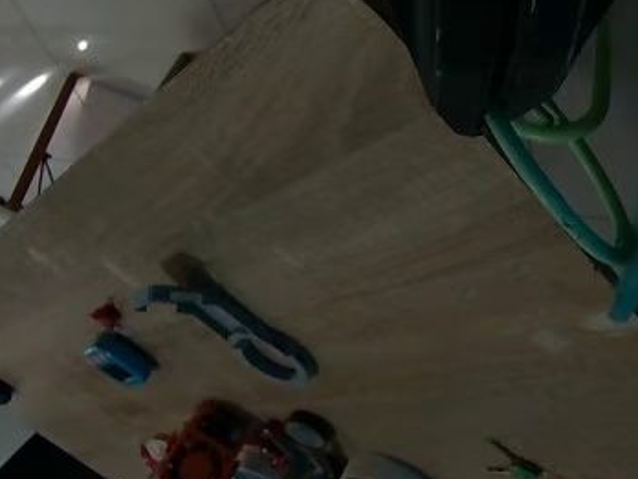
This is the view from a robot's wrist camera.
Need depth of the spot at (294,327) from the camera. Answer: 52.7 centimeters
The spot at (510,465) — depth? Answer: 54.8 centimeters
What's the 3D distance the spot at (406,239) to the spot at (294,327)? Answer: 17.2 centimeters
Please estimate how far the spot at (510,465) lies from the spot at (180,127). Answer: 35.1 centimeters
